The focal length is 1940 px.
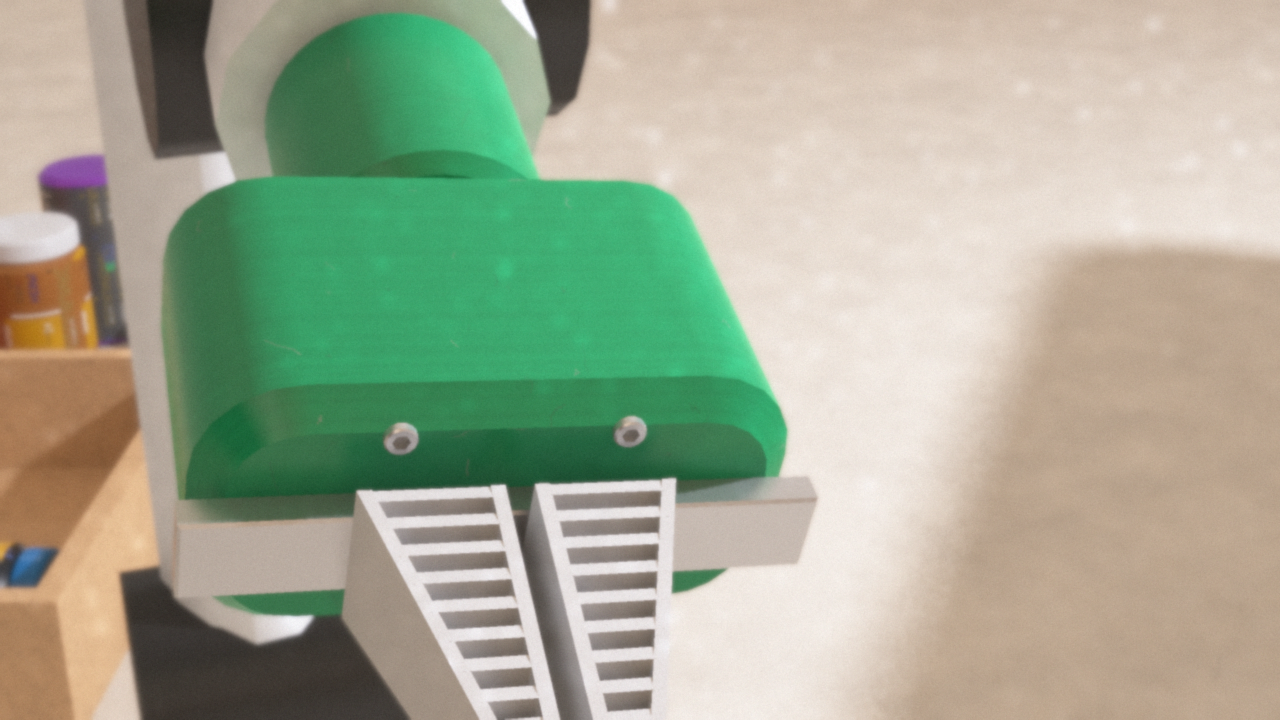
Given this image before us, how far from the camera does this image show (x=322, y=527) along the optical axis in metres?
0.274

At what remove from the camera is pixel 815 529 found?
1.078m

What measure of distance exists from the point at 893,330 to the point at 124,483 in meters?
0.579

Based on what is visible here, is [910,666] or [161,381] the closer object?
[161,381]

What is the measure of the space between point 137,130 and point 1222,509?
712 mm

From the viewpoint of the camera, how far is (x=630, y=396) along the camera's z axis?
28.5 cm

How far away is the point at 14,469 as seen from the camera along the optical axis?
1.166 metres

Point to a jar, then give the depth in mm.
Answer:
[44, 285], 1224 mm

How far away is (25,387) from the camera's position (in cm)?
114.6

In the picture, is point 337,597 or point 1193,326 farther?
point 1193,326

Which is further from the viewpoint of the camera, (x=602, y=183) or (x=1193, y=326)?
(x=1193, y=326)

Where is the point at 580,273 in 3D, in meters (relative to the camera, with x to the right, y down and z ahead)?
(-0.009, -0.014, 0.305)

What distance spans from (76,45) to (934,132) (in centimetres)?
101.3

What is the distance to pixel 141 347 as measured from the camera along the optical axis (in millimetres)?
619

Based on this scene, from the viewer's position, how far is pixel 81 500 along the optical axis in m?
1.125

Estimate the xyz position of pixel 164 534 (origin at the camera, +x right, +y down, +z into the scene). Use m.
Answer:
(-0.158, 0.058, 0.643)

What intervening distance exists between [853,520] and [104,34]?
60.8 cm

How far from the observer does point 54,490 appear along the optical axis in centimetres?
113.8
